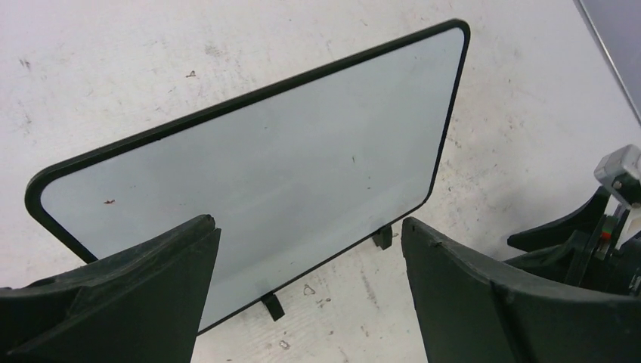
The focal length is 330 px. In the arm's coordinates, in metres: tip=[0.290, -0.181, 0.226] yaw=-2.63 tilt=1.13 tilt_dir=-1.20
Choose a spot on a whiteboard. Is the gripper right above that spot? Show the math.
Whiteboard: at (303, 160)
Going straight down, the gripper lands at: (270, 239)
Offset right in the image ≈ 0.014 m
Offset up in the image ≈ 0.053 m
Image right, in the arm's axes = (cos(yaw), sin(yaw)) = (cos(-2.63), sin(-2.63)) = (-0.872, -0.490)
Image up, in the arm's axes = (-sin(yaw), cos(yaw)) = (0.490, -0.872)
Move = offset right × image right + offset up × image up = 0.014 × (-0.872, -0.490) + 0.053 × (0.490, -0.872) = (0.014, -0.053) m
Goal = tip + move = (0.290, -0.181) + (0.014, -0.053) = (0.304, -0.234) m
Length of the move = √(0.014² + (-0.053)²) = 0.055 m
Lined up (within 0.02 m)? 0.055 ≥ 0.02, so no
